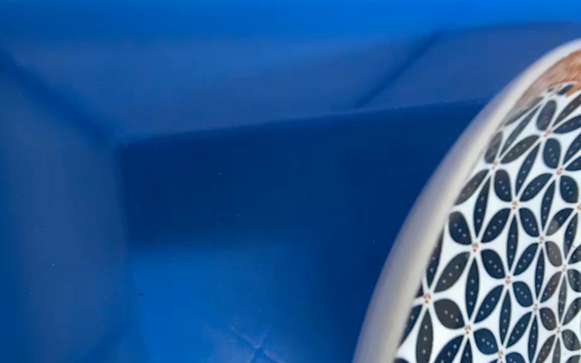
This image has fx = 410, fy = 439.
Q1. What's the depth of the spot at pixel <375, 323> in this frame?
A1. 7.1 cm.

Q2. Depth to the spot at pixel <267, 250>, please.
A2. 16.7 cm.

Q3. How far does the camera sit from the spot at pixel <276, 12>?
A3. 8.8 cm.

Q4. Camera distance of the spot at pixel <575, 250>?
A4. 16.5 cm.

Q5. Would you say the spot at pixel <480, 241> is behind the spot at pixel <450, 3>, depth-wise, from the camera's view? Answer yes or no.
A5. Yes.

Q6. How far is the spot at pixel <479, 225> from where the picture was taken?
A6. 13.0 cm.

